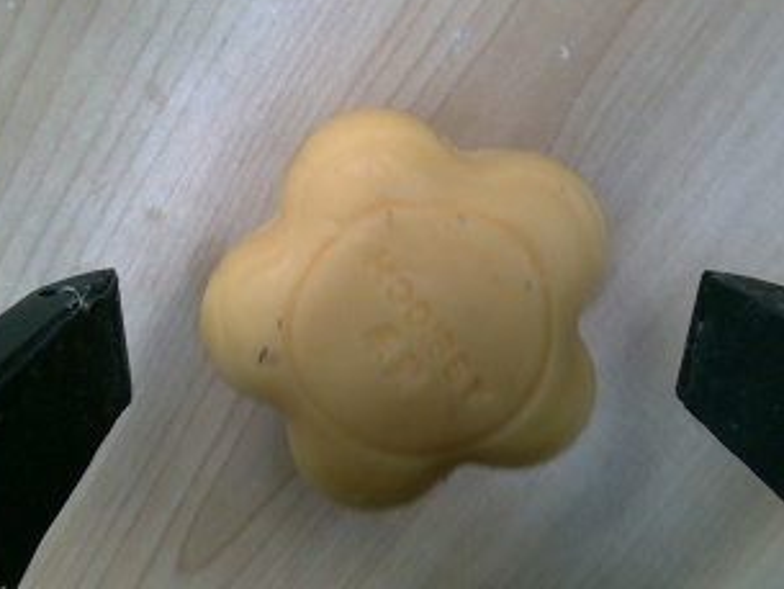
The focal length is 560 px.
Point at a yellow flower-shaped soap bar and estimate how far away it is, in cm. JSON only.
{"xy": [394, 299], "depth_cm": 7.9}
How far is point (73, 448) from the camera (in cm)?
7.4
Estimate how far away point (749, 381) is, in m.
0.076
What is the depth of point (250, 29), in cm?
10.4
